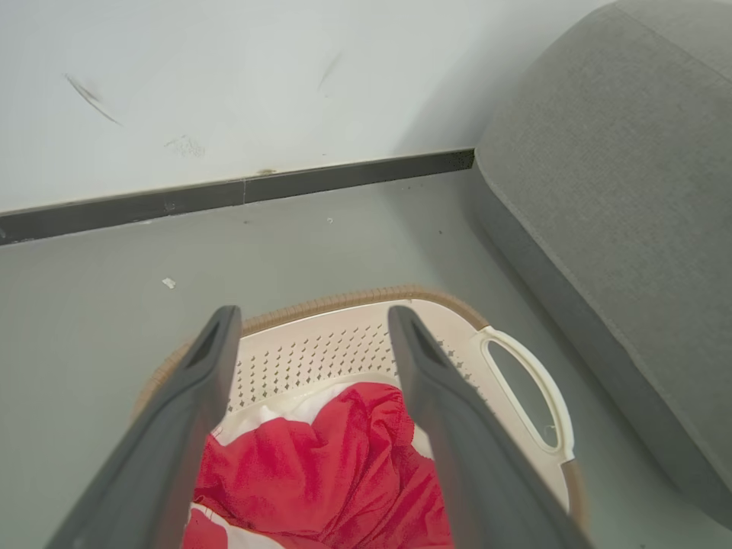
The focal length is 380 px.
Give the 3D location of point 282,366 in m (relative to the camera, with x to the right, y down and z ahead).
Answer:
(-0.073, 0.082, 0.327)

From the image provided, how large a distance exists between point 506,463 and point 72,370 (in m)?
0.43

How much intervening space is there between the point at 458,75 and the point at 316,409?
48.0 cm

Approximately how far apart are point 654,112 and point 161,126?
49.6 centimetres

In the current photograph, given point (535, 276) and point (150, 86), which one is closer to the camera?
point (150, 86)

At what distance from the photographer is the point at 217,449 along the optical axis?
31.2cm

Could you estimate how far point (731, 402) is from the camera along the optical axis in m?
0.35

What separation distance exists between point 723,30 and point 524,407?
0.42 m

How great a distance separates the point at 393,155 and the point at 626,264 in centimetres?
35.3

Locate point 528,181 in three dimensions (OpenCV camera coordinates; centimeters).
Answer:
(19.8, -11.3, 47.5)

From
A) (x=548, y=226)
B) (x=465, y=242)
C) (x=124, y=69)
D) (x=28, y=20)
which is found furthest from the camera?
(x=465, y=242)

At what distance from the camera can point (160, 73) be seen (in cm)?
34.4

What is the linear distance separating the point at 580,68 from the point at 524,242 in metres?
0.21

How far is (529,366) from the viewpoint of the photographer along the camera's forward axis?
0.30 metres

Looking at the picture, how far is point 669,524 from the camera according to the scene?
0.44m

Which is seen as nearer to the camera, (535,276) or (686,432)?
(686,432)

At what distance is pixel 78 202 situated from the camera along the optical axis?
0.42m

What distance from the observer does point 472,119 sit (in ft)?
2.06

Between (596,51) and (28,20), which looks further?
(596,51)

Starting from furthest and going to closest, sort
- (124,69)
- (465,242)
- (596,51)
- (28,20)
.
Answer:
(465,242) > (596,51) > (124,69) > (28,20)

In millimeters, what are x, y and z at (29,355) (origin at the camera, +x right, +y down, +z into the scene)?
(-342, 84, 337)

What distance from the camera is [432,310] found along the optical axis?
1.085 ft

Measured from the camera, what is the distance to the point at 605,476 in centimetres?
44.9
